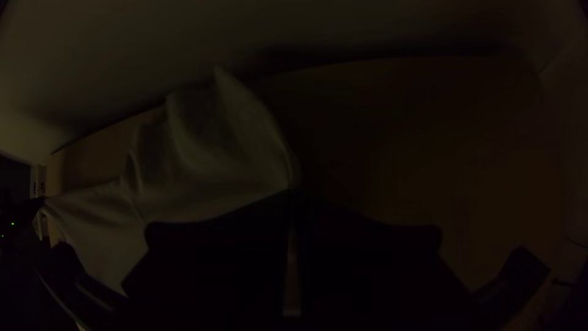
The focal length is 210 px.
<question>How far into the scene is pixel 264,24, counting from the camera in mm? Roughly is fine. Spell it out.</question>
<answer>One hundred fifty-nine millimetres.</answer>
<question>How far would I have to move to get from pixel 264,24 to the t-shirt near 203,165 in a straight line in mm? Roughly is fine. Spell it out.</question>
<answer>One hundred twenty-six millimetres.</answer>
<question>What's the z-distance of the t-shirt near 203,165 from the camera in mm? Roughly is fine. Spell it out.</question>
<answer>One hundred forty-six millimetres.</answer>
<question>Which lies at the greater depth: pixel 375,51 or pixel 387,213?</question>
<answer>Pixel 375,51.</answer>
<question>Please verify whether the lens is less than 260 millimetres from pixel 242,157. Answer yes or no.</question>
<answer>Yes.</answer>
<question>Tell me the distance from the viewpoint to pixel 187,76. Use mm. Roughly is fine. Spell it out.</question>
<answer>Two hundred nine millimetres.</answer>
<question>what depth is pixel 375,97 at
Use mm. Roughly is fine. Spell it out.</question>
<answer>One hundred fifty-nine millimetres.</answer>
